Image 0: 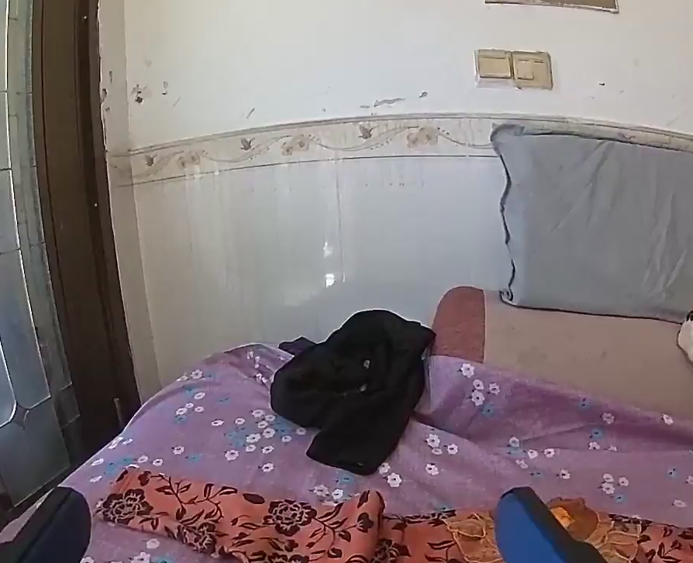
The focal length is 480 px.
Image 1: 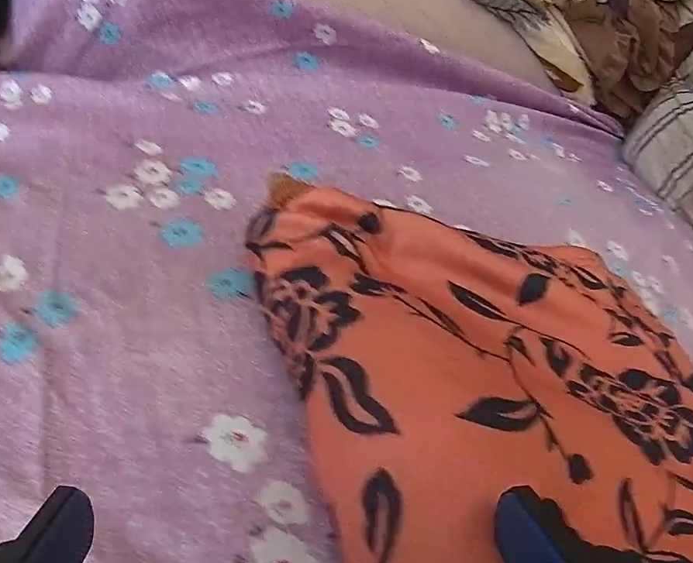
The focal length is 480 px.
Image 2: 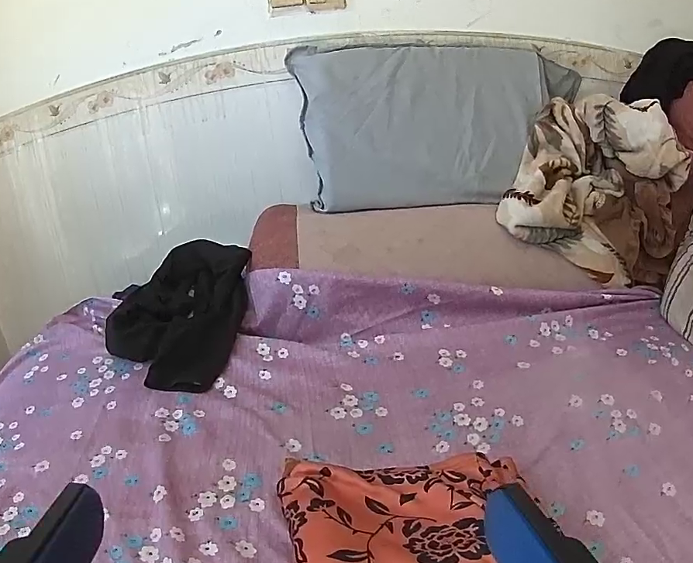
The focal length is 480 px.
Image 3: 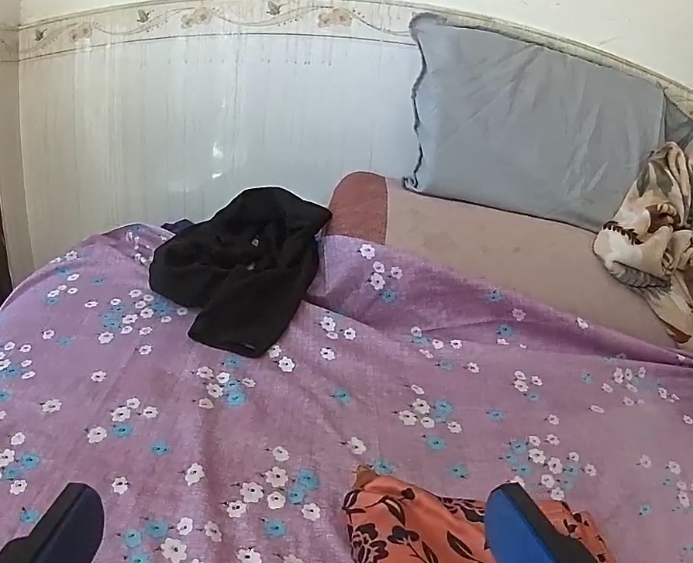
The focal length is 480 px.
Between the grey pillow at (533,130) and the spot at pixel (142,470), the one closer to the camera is the spot at pixel (142,470).
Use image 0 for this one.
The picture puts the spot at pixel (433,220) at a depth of 106.8 centimetres.
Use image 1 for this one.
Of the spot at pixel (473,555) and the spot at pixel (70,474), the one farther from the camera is the spot at pixel (70,474).
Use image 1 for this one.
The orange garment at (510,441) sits 13.4 centimetres from the camera.
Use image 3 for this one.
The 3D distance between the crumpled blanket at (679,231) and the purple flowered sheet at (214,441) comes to 91.8 centimetres.
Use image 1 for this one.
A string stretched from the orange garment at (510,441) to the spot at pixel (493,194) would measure 29.7 centimetres.
